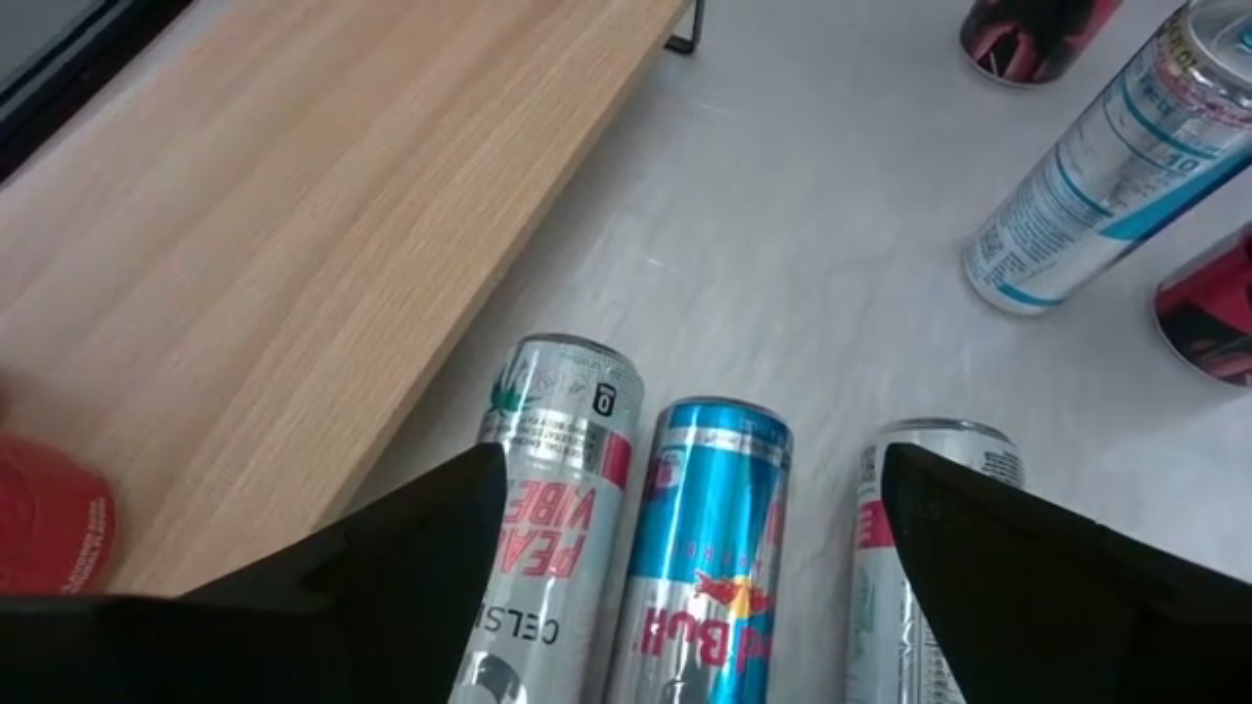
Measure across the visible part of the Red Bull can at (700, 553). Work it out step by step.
True span ≈ 4.9 cm
Opposite edges: (634, 546), (780, 563)
Apparent span = √((780 − 634)² + (563 − 546)²) = 147 px
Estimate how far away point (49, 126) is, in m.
0.32
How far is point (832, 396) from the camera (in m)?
0.28
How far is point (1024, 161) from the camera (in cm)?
34.5
